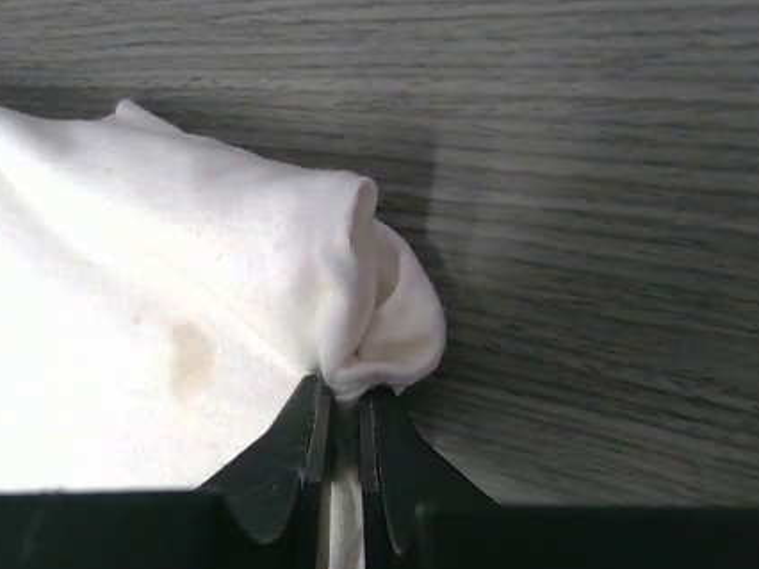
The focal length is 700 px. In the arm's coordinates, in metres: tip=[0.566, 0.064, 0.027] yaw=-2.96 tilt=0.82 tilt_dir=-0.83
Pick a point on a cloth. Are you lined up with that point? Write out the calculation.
Cloth: at (34, 302)
Spot straight below the gripper: (365, 384)
Gap right in the image: about -0.083 m
Gap up in the image: about 0.013 m
Image right, in the arm's axes = (cos(yaw), sin(yaw)) = (cos(-2.96), sin(-2.96)) = (-0.984, -0.181)
Image up, in the arm's axes = (-sin(yaw), cos(yaw)) = (0.181, -0.984)
Move = gap right * image right + gap up * image up = -0.083 * (-0.984, -0.181) + 0.013 * (0.181, -0.984) = (0.084, 0.002) m
New position = tip + move = (0.566, 0.064) + (0.084, 0.002) = (0.650, 0.066) m
Distance to move = sqrt(0.084^2 + 0.002^2) = 0.084 m
Lined up (within 0.02 m)? 0.084 >= 0.02, so no
